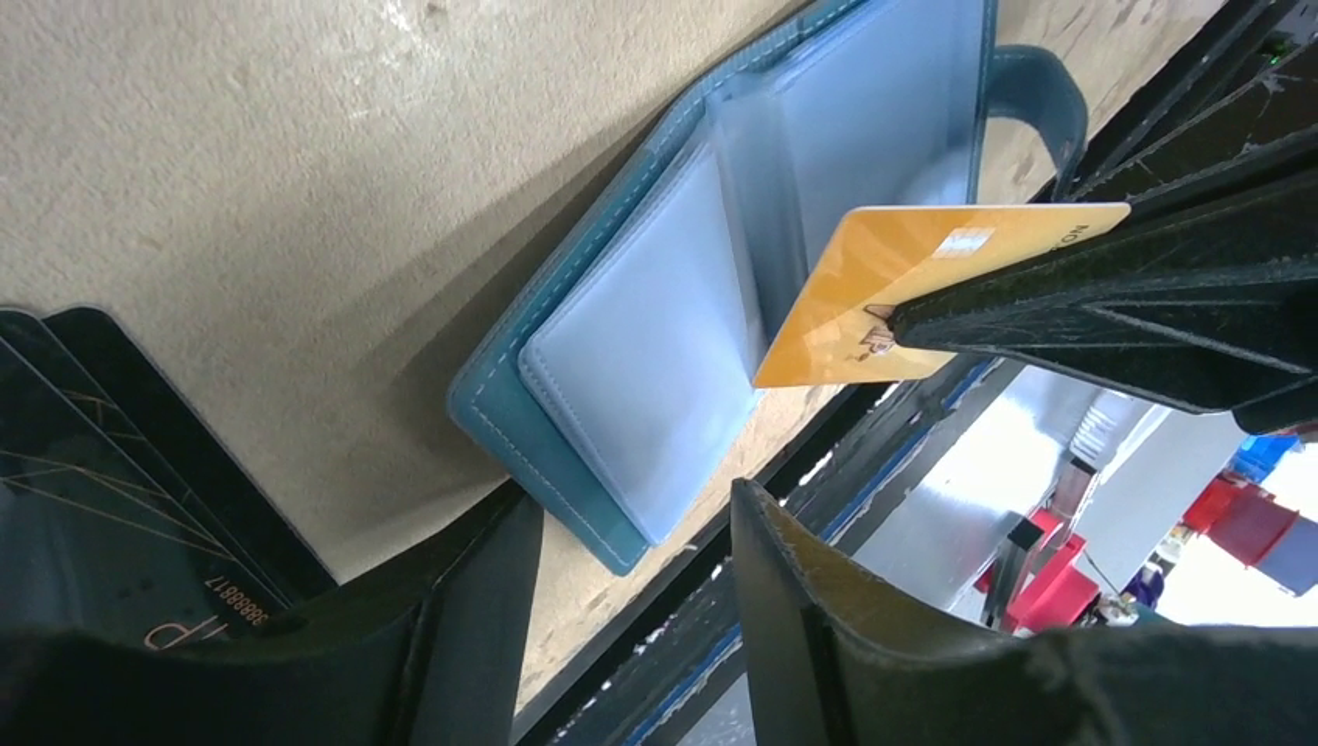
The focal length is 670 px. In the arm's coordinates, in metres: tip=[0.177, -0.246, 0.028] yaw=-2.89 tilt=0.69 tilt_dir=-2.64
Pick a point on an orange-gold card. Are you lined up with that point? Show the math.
Orange-gold card: at (903, 252)
Going straight down, the gripper lands at: (617, 472)
Error right in the image ≈ 0.048 m
Error up in the image ≈ 0.052 m
Image right, in the arm's axes = (cos(yaw), sin(yaw)) = (cos(-2.89), sin(-2.89)) = (-0.969, -0.249)
Image up, in the arm's axes = (-sin(yaw), cos(yaw)) = (0.249, -0.969)
Move = error right × image right + error up × image up = 0.048 × (-0.969, -0.249) + 0.052 × (0.249, -0.969) = (-0.034, -0.062) m
Goal = tip + move = (0.177, -0.246) + (-0.034, -0.062) = (0.143, -0.308) m
Length of the move = √((-0.034)² + (-0.062)²) = 0.071 m
Lined up (within 0.02 m)? 0.071 ≥ 0.02, so no
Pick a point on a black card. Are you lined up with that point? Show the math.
Black card: at (84, 327)
Going straight down, the gripper lands at: (617, 472)
Error right in the image ≈ -0.072 m
Error up in the image ≈ 0.063 m
Image right, in the arm's axes = (cos(yaw), sin(yaw)) = (cos(-2.89), sin(-2.89)) = (-0.969, -0.249)
Image up, in the arm's axes = (-sin(yaw), cos(yaw)) = (0.249, -0.969)
Move = error right × image right + error up × image up = -0.072 × (-0.969, -0.249) + 0.063 × (0.249, -0.969) = (0.085, -0.043) m
Goal = tip + move = (0.177, -0.246) + (0.085, -0.043) = (0.262, -0.289) m
Length of the move = √(0.085² + (-0.043)²) = 0.095 m
Lined up (within 0.02 m)? 0.095 ≥ 0.02, so no
